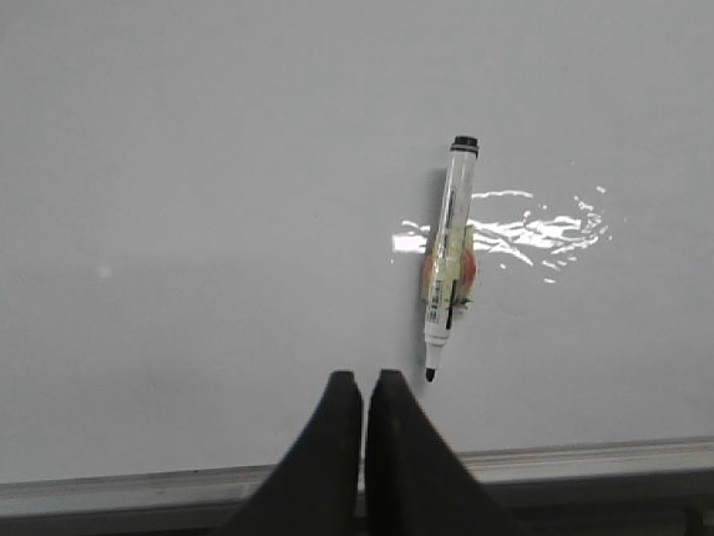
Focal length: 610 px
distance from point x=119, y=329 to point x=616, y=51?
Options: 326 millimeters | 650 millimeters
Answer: 326 millimeters
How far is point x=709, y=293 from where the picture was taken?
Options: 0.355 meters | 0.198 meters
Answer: 0.355 meters
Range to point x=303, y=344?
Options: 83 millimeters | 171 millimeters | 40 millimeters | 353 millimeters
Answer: 353 millimeters
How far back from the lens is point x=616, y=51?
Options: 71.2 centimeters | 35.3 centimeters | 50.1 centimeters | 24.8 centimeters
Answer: 35.3 centimeters
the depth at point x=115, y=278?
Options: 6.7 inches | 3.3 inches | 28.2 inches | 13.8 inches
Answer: 13.8 inches
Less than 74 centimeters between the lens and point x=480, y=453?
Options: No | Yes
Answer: Yes
